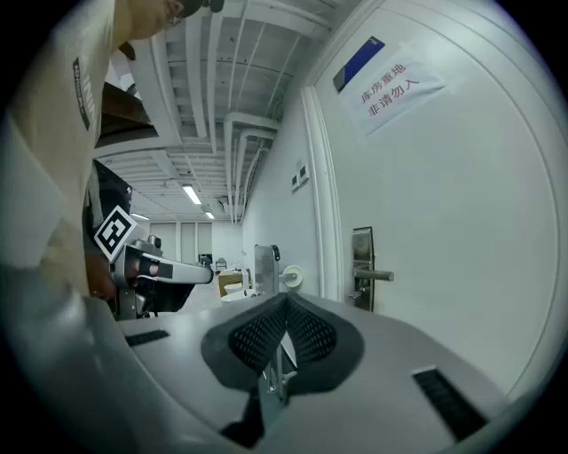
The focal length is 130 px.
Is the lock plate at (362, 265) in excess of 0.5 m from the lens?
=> No
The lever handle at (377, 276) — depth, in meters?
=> 0.270 m
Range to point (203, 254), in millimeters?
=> 3580 mm
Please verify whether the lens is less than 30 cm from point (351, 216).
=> No
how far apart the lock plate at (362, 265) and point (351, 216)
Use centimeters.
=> 16.6 cm
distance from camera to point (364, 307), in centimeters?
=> 34.8 cm
